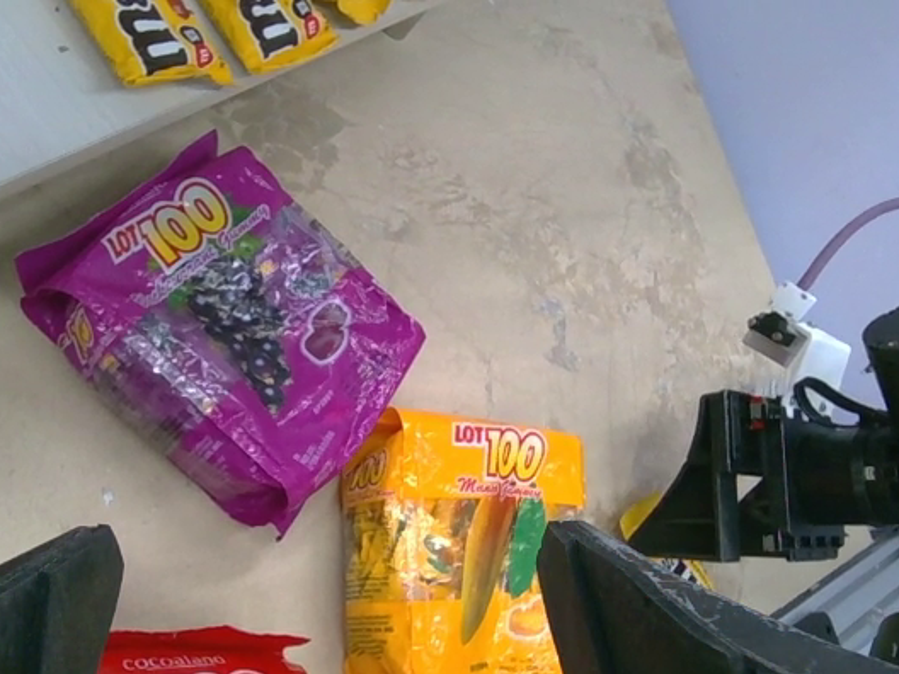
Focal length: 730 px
Question: Based on the image, should the gripper go left or right to approach the purple bag near (217, 314)?
Answer: Left.

Question: Are the gripper's fingertips right or left of the packet near (457, 485) from this viewpoint?
Answer: Left.

Question: Vertical direction only, in the image: which way is the packet near (457, 485) from the purple bag near (217, 314), up or down?
Answer: Down.

